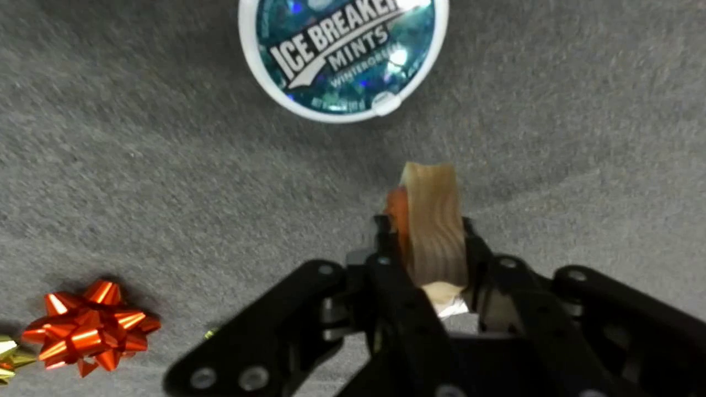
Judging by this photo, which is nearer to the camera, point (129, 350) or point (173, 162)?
point (173, 162)

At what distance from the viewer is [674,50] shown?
205 millimetres

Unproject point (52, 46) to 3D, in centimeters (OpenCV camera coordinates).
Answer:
(-11.3, -5.8, 15.2)

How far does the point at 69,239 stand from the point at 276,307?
16.8 cm

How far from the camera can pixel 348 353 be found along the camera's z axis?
1.108ft

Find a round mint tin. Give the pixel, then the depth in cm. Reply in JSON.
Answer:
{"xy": [345, 55], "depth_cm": 15.9}

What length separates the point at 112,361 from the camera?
0.778ft

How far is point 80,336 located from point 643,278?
0.42m

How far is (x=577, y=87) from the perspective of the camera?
0.683 ft

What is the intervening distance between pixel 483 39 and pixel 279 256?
163 mm

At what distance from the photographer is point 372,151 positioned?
8.29 inches

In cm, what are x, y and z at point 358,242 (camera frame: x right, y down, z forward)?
(0.3, 2.6, 25.2)

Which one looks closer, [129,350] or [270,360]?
[270,360]

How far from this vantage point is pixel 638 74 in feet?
0.69

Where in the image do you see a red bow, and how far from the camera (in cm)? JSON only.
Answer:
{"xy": [91, 328], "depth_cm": 22.3}

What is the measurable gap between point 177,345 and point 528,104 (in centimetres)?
27.5

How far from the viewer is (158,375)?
0.31 m

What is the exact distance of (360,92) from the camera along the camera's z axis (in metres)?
0.17

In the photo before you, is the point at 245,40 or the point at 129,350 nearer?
the point at 245,40
